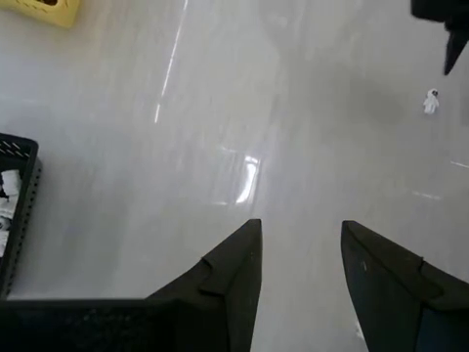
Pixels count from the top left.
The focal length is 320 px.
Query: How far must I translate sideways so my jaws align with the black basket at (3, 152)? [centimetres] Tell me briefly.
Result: Close to 25.8 centimetres to the left.
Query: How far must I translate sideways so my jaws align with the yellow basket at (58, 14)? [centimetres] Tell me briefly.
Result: Close to 21.4 centimetres to the left.
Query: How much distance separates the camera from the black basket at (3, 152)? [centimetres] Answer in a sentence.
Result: The depth is 28.5 centimetres.
